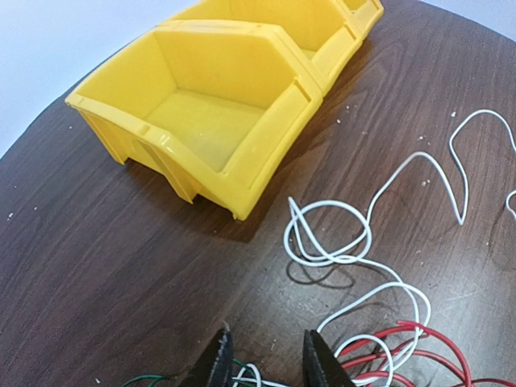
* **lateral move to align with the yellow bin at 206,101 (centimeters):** 6.2 left
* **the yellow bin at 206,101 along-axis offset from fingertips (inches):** 8.3
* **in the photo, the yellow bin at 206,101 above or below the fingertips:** above
